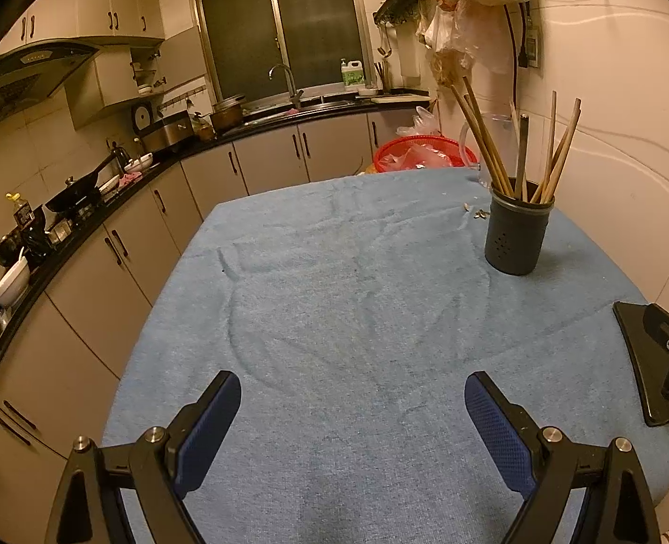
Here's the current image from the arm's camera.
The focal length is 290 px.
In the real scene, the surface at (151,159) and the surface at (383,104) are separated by 127.1 cm, point to point.
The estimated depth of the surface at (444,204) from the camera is 46.6 cm.
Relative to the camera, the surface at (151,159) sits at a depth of 128.2 cm.
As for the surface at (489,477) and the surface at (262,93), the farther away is the surface at (262,93).
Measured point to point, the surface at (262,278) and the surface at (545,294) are 35.8 cm apart.
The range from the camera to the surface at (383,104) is 129.7 cm.
